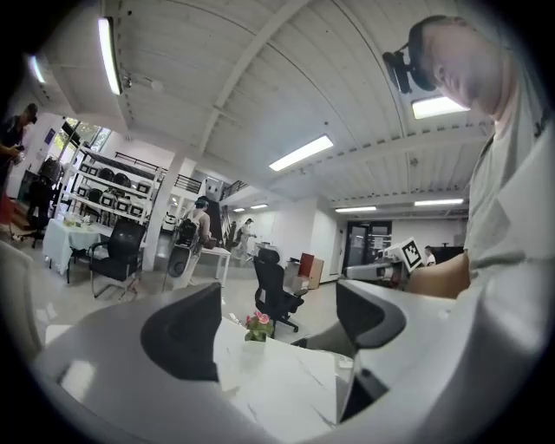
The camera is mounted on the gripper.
Question: Camera distance of pixel (370,196) in metres?
Answer: ~3.33 m

Question: how far away is pixel (321,114) from pixel (369,270)
Use metres.
Answer: ~2.00 m

Question: I want to know how far pixel (321,114) is from the camera. Use metres.
Answer: ~1.45 m

Question: Any idea how far pixel (370,196) is from pixel (281,159) in metres?
Answer: ~2.98 m

Question: distance pixel (333,269) and pixel (314,252)
Use metres.
Answer: ~1.62 m

